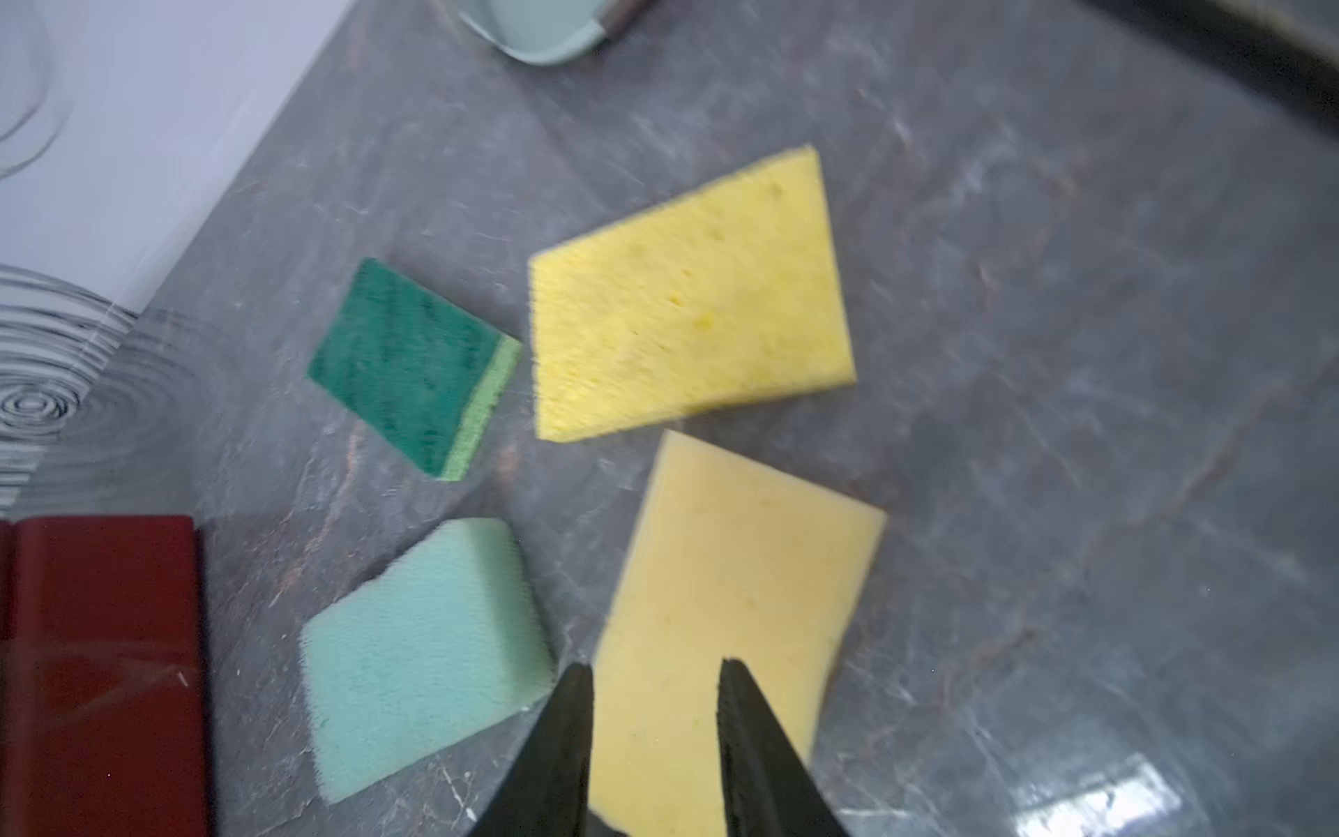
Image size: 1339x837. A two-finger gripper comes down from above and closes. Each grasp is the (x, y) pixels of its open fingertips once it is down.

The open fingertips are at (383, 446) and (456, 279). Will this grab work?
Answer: Yes

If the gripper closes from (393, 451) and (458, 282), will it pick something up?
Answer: Yes

